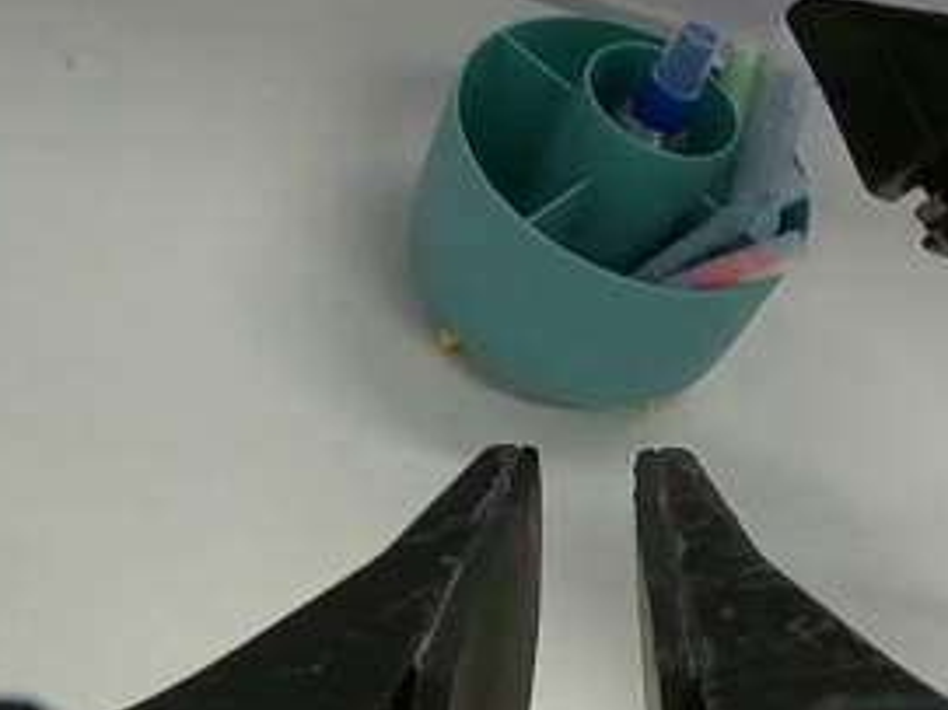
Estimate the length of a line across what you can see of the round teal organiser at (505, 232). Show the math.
True span ≈ 15.9 cm
Opposite edges: (534, 23), (629, 403)
Span in pixels = √((629 - 534)² + (403 - 23)²) = 392 px
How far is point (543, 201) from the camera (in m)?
0.54
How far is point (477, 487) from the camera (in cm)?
13.0
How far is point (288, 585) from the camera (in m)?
0.46
